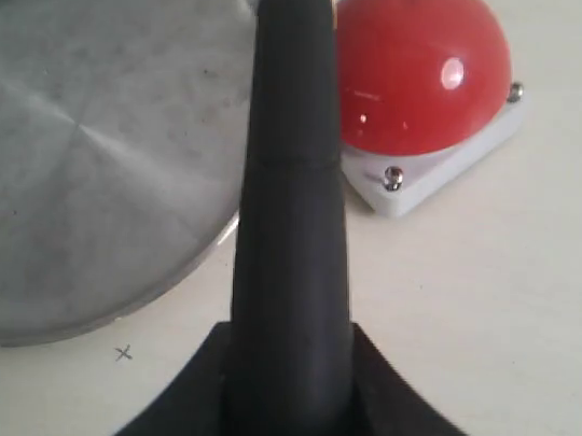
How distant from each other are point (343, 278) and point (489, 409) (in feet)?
0.534

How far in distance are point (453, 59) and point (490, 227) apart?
0.082 metres

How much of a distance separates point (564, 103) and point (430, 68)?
0.324 feet

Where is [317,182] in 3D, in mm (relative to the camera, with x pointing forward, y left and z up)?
(93, -5, 6)

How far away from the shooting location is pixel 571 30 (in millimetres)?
286

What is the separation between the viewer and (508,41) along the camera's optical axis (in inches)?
11.46

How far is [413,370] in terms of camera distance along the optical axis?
0.230 m

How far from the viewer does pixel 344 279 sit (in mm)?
90

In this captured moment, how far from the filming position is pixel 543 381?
220 millimetres

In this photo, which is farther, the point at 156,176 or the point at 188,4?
the point at 188,4

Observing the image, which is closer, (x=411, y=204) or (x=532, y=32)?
(x=411, y=204)

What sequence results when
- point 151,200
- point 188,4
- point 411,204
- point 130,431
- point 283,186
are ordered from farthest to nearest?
point 188,4 → point 151,200 → point 411,204 → point 283,186 → point 130,431

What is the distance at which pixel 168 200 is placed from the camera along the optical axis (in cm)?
28.3

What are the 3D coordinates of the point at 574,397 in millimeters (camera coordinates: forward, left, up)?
(216, -113, -72)

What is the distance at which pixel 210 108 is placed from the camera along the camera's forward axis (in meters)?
0.302

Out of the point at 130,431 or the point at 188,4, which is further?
the point at 188,4

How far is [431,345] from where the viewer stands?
0.766ft

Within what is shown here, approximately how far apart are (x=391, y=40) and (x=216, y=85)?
0.125m

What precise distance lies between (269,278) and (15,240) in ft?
0.832

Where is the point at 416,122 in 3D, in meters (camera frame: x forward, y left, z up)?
(0.219, -0.052, 0.039)

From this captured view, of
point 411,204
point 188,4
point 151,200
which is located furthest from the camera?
point 188,4

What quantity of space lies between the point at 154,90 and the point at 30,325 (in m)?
0.147

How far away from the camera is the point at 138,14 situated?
13.39 inches
